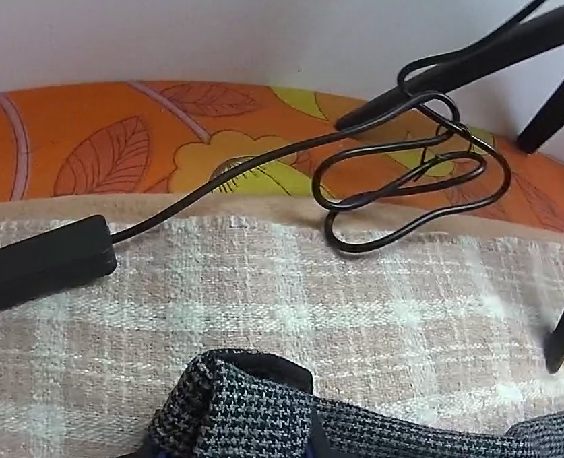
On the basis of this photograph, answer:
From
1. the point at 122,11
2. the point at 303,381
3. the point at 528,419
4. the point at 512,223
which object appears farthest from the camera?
the point at 512,223

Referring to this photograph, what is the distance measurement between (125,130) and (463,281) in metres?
0.174

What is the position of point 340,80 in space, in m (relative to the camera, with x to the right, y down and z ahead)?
(0.036, -0.089, 0.235)

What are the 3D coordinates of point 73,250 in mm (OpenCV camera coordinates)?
(-74, 5, 136)

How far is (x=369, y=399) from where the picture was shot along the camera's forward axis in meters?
0.138

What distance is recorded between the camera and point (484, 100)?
0.253m

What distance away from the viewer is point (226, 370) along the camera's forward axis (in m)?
0.097

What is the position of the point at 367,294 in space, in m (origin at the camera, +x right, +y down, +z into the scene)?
(0.034, 0.025, 0.162)

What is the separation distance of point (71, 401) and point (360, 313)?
11.0cm

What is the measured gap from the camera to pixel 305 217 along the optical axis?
17.5 centimetres

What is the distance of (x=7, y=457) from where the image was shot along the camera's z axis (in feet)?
0.320

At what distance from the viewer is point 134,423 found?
0.379 ft

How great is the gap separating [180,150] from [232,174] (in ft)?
0.134

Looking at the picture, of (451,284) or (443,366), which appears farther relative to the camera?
(451,284)

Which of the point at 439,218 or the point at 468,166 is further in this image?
the point at 468,166

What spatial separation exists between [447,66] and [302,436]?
0.573ft

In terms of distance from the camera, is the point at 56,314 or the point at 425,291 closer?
the point at 56,314

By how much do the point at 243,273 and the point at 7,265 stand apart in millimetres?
89

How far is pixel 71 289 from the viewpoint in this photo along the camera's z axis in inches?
5.30

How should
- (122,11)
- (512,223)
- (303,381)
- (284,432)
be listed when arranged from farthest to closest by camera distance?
(512,223), (122,11), (303,381), (284,432)

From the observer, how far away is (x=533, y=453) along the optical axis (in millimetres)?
110

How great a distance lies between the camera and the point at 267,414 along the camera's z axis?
9.3 centimetres
